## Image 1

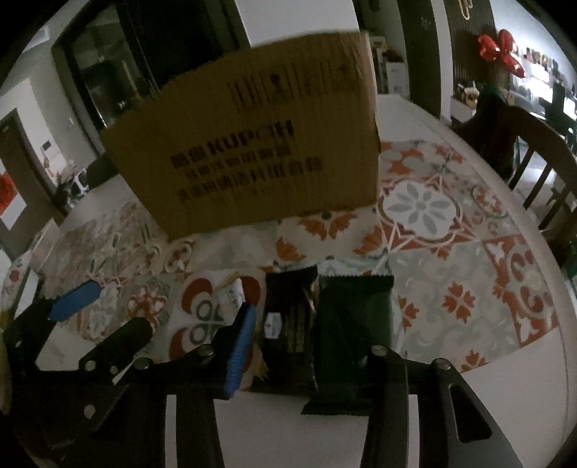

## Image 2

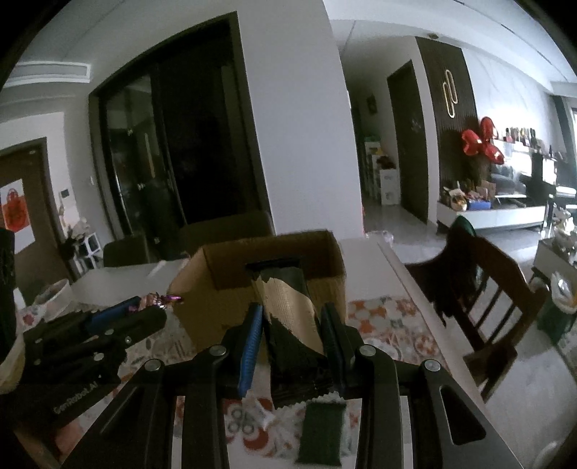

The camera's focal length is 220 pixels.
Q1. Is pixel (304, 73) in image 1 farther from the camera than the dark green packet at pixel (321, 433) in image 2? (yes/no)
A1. no

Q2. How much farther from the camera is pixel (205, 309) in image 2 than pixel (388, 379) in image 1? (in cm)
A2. 20.2 cm

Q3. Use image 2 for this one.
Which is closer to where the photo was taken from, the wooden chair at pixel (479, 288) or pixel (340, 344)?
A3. pixel (340, 344)

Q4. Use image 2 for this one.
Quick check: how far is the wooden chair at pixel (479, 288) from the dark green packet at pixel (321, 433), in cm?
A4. 47.3 cm

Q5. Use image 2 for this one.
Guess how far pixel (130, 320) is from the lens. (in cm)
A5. 10.9 cm

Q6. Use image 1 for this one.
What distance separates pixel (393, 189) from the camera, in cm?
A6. 20.5 cm

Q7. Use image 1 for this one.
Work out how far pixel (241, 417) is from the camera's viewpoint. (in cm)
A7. 10.2 cm

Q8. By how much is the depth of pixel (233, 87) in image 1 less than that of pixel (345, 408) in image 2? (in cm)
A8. 9.5 cm

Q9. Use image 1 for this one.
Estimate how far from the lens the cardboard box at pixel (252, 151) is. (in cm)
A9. 15.6 cm

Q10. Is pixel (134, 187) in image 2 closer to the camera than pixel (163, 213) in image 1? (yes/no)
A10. no

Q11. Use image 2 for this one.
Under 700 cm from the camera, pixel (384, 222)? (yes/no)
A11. yes

